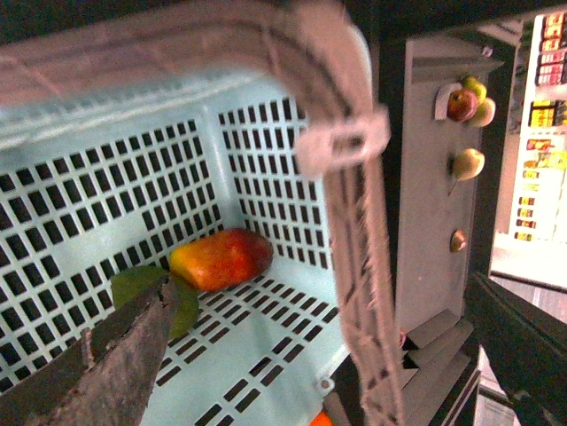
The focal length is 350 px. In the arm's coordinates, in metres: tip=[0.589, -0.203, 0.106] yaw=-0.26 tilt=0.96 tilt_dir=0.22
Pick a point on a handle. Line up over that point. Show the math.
Handle: at (354, 267)
Spot straight below the gripper: (5, 202)
Offset right in the image: about 0.006 m
Offset up in the image: about 0.005 m, after correcting for the viewing angle (in raw pixels, the point is below the landing spot)
Image right, in the arm's axes = (cos(yaw), sin(yaw)) = (cos(-0.26), sin(-0.26)) = (0.966, -0.257)
Image up, in the arm's axes = (-sin(yaw), cos(yaw)) = (0.257, 0.966)
Move = offset right * image right + offset up * image up = 0.006 * (0.966, -0.257) + 0.005 * (0.257, 0.966) = (0.007, 0.003) m
New position = tip + move = (0.589, -0.203) + (0.007, 0.003) = (0.596, -0.200) m
Distance to move = sqrt(0.007^2 + 0.003^2) = 0.008 m
Lined up to begin with (within 0.02 m)? 0.008 < 0.02, so yes
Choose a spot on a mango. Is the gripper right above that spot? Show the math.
Mango: at (222, 259)
Spot straight below the gripper: (5, 202)
Offset right in the image: about 0.165 m
Offset up in the image: about -0.064 m
Image right, in the arm's axes = (cos(yaw), sin(yaw)) = (cos(-0.26), sin(-0.26)) = (0.966, -0.257)
Image up, in the arm's axes = (-sin(yaw), cos(yaw)) = (0.257, 0.966)
Move = offset right * image right + offset up * image up = 0.165 * (0.966, -0.257) + (-0.064) * (0.257, 0.966) = (0.143, -0.104) m
New position = tip + move = (0.589, -0.203) + (0.143, -0.104) = (0.732, -0.307) m
Distance to move = sqrt(0.143^2 + (-0.104)^2) = 0.177 m
Lined up (within 0.02 m)? 0.177 >= 0.02, so no
